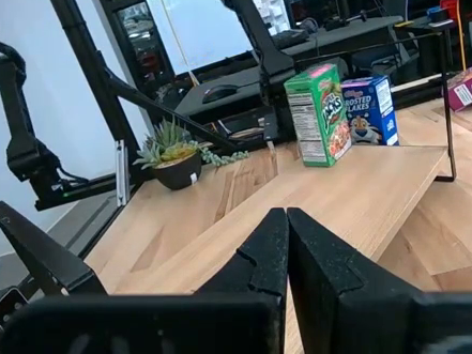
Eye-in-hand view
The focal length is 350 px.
Distance of the potted plant at x=171, y=154 from the lens? Round it.
68 cm

What does the box at x=311, y=88 measure lengthwise? Round it.
13 cm

Estimate how far the potted plant at x=171, y=154 lies from the box at x=311, y=88 in the physical scene. Round it.
35 cm

